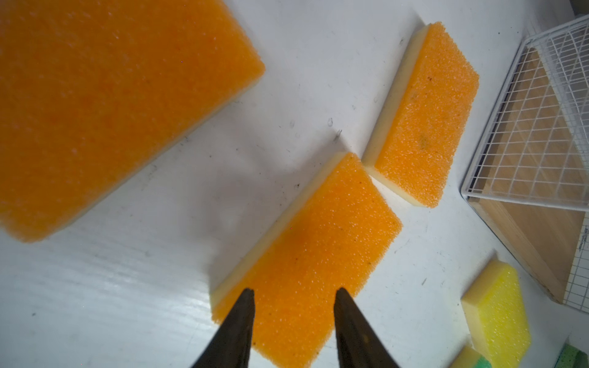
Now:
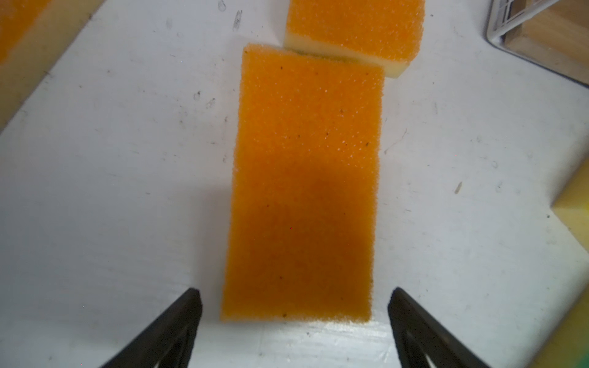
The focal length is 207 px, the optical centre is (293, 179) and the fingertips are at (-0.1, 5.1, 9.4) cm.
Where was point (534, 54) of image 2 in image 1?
[479, 212]
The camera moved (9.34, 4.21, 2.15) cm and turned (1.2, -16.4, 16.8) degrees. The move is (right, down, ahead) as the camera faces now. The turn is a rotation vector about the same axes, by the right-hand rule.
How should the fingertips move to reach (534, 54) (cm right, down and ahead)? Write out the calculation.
In image 1: (479, 212)
Lens distortion: small
With the camera's turn undone = (479, 212) rotated by (-1.2, 16.4, -16.8) degrees = (632, 142)
Disparity in x = 632 - 534 = 98 px
Pixels from centre = 632 - 293 = 339 px
Depth = (focal length * move right - pixels from centre * move ahead) / disparity = (207 * 9.34 - 339 * 2.15) / 98 = (1933.38 - 728.85) / 98 = 1204.53 / 98 = 12.3 cm
Right of the camera ~ 14.4 cm
Down from the camera ~ -7.0 cm
Offset = (right, down, depth) - fingertips = (14.4, -7.0, 12.3) - (-0.1, 5.1, 9.4) = (14.5, -12.1, 2.9) cm
Would closing now pinch that exact spot? no
